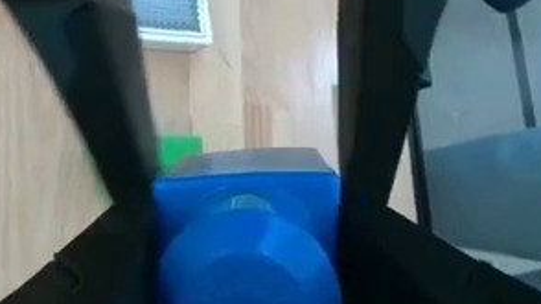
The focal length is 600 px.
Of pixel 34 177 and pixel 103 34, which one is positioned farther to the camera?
pixel 34 177

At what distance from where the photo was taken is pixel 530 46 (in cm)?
248.1

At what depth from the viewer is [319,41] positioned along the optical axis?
0.52 m

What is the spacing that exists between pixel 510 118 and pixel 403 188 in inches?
74.97

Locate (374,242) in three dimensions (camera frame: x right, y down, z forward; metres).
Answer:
(0.014, 0.012, 0.086)

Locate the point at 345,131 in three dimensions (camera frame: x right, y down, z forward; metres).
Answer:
(0.014, -0.004, 0.119)

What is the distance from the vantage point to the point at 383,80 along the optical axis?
0.357 ft

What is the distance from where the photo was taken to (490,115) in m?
2.21

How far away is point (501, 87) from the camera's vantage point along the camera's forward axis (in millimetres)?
2289

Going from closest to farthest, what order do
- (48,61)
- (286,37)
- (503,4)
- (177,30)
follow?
(48,61)
(177,30)
(286,37)
(503,4)

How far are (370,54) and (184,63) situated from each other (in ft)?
1.10

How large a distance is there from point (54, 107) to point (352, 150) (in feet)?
0.96

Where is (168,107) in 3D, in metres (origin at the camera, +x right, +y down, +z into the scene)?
(-0.072, -0.031, 0.414)

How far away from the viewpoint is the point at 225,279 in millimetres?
80

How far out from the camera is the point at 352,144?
11.4 cm

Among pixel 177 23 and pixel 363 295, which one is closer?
pixel 363 295

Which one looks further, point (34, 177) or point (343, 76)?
point (34, 177)

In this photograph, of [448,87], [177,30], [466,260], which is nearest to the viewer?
[466,260]

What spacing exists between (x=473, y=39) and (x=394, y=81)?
228.2 cm

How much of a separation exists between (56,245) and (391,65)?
0.952ft

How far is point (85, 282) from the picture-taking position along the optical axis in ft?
0.23

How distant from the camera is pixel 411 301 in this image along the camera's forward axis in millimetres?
76
